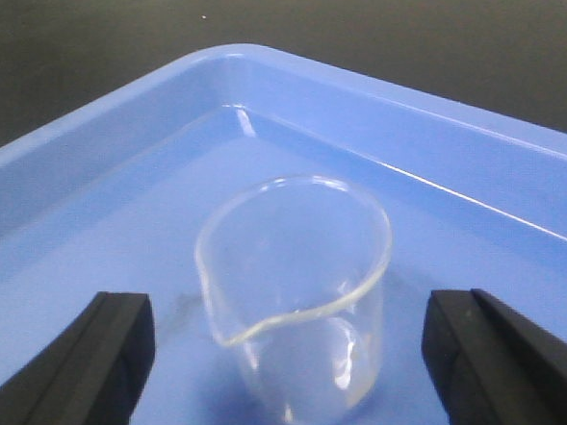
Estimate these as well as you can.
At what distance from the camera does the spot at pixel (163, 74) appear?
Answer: 266 mm
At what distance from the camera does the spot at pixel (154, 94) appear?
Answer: 259 mm
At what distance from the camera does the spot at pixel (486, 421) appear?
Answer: 77 mm
